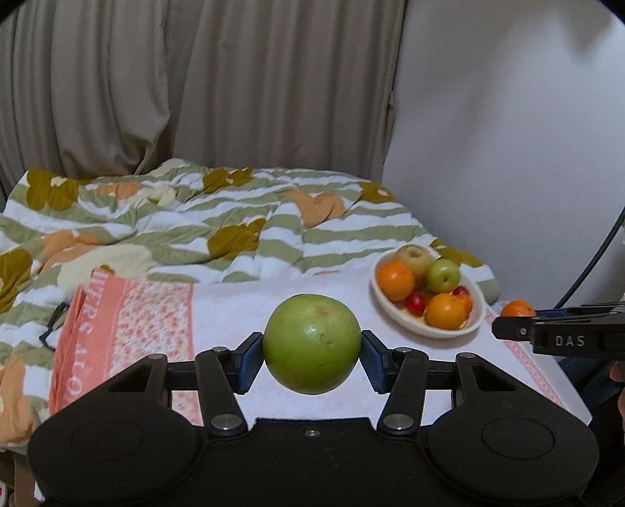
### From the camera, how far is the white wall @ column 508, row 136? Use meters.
0.754

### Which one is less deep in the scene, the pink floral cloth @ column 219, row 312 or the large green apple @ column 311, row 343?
large green apple

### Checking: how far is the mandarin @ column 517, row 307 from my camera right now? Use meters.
0.197

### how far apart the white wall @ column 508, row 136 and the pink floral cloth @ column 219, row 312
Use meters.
1.021

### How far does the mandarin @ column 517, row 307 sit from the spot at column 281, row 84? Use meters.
1.361

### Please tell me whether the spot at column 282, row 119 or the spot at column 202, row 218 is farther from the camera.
spot at column 282, row 119

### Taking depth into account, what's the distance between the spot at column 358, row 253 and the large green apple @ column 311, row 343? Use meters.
0.762

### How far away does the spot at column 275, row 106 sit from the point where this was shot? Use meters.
1.238

